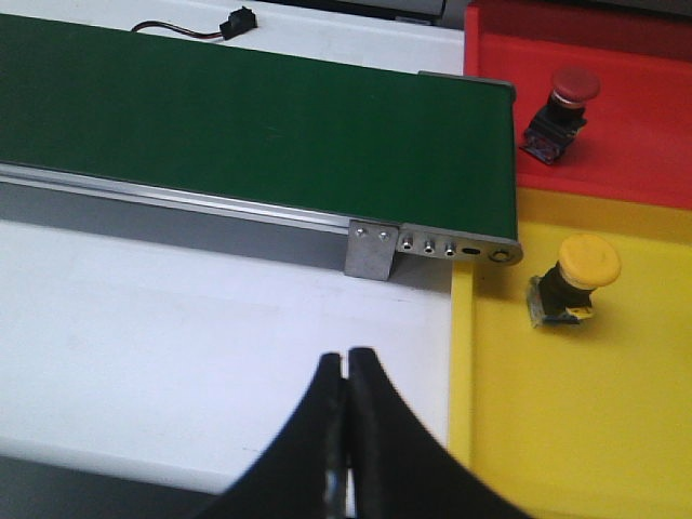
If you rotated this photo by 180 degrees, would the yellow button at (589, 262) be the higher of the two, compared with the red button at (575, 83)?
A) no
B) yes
B
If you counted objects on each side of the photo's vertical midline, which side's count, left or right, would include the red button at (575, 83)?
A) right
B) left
A
